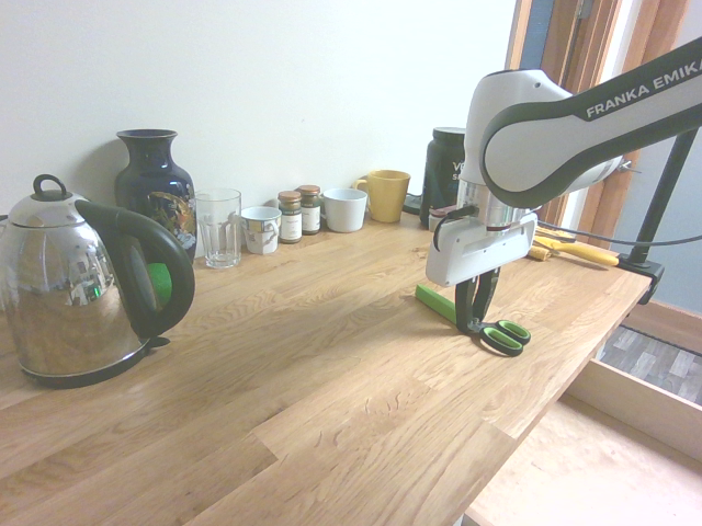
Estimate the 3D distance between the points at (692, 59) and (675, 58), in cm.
1.1
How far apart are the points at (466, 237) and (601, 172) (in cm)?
15.9
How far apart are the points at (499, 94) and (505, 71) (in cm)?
2.6
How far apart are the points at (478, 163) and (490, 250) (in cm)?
12.2
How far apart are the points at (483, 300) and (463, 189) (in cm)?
18.6
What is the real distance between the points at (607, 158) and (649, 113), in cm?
4.5
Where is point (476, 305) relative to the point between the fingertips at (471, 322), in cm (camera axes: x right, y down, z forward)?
1.1, -2.6, 0.8
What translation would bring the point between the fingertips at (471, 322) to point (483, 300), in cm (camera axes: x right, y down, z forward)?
1.7, -3.3, -0.4
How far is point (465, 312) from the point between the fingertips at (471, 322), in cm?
4.6
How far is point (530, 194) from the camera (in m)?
0.404
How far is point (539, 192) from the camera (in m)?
0.399
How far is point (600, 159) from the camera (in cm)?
36.2
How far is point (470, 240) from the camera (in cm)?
54.4
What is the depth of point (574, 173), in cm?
37.8
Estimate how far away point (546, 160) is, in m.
0.381
